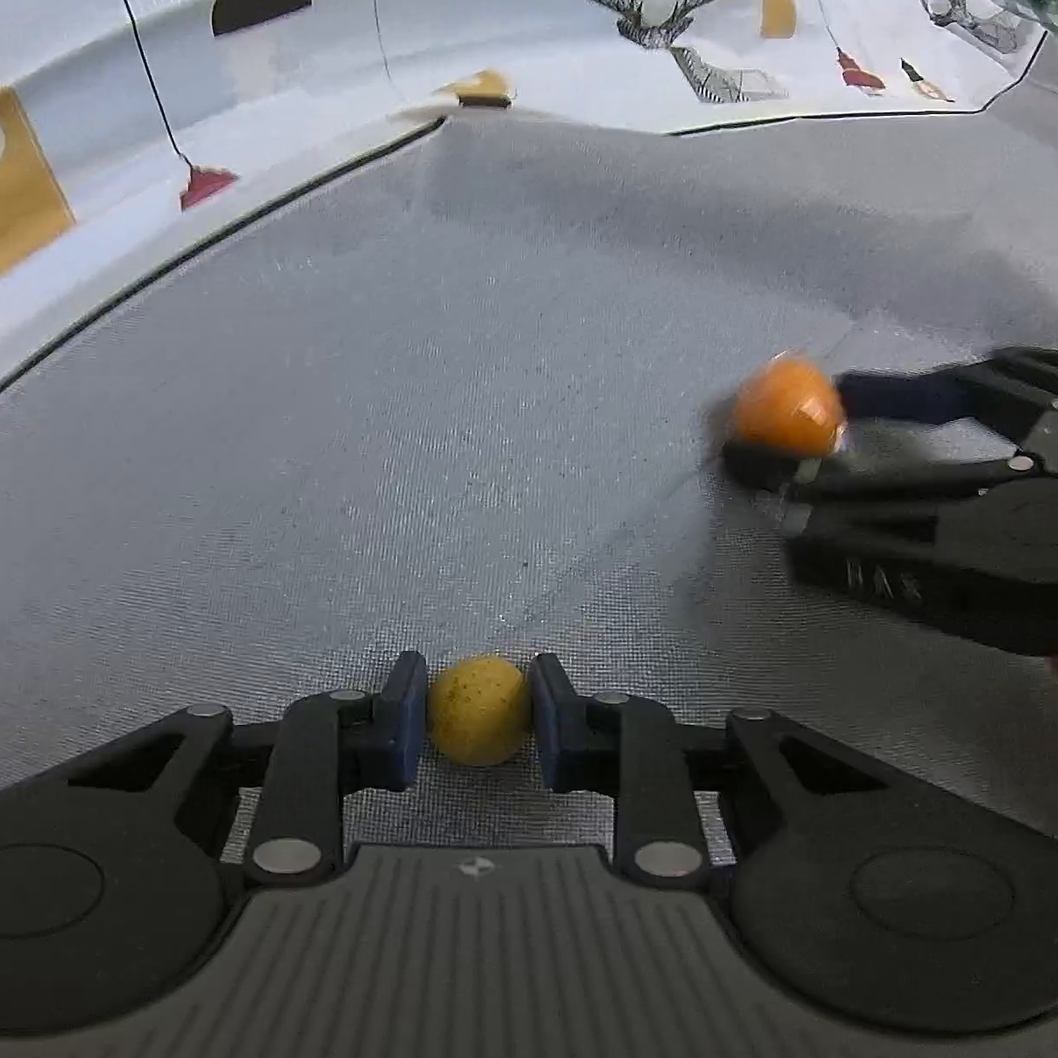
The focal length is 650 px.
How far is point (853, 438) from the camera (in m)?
0.207
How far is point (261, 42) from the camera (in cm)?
27.2
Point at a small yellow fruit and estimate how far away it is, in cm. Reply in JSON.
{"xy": [478, 701], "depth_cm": 13.3}
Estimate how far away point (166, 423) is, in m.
0.205
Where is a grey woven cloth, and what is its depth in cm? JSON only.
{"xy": [415, 414], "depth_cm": 20.9}
